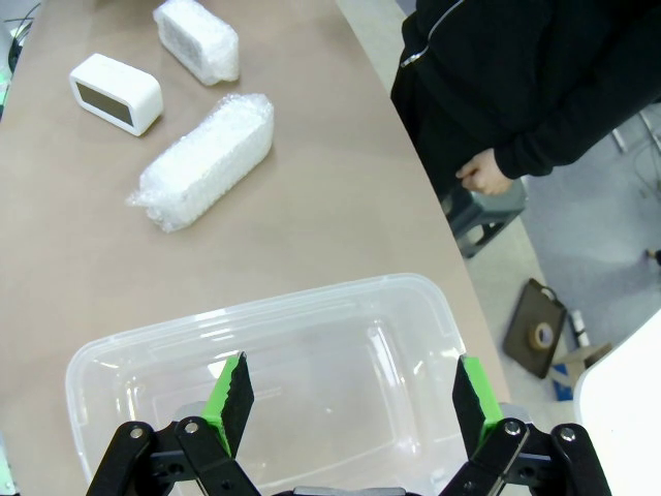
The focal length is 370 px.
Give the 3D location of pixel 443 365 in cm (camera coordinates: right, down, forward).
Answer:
(10.4, 10.2, 32.8)

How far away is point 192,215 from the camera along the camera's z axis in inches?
14.55

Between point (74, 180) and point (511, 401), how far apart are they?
1602 millimetres

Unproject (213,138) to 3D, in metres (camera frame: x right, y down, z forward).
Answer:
(-0.118, -0.116, 0.350)

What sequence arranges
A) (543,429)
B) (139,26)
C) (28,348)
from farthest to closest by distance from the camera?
(543,429)
(139,26)
(28,348)

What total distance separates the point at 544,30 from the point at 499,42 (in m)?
0.07

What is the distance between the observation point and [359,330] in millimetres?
397

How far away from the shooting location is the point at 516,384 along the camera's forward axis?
4.516ft

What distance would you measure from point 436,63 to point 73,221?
0.58 meters

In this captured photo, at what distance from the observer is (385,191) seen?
0.46 metres

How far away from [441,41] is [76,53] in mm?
597

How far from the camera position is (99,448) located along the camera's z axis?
231 millimetres

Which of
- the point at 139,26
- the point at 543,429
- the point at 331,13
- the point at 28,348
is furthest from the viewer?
the point at 543,429

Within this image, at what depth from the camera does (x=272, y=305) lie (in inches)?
11.30

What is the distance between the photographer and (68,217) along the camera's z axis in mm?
364

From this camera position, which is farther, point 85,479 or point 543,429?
point 543,429

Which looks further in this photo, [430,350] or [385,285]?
[430,350]

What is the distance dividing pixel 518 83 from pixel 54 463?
2.543 ft

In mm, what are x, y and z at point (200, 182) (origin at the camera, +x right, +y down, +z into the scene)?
(-126, -70, 342)

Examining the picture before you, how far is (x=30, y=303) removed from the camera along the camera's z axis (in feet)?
1.06

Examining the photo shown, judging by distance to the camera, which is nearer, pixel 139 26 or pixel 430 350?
pixel 430 350

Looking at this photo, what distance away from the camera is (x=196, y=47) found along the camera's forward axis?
0.41 metres

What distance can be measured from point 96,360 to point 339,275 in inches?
10.33
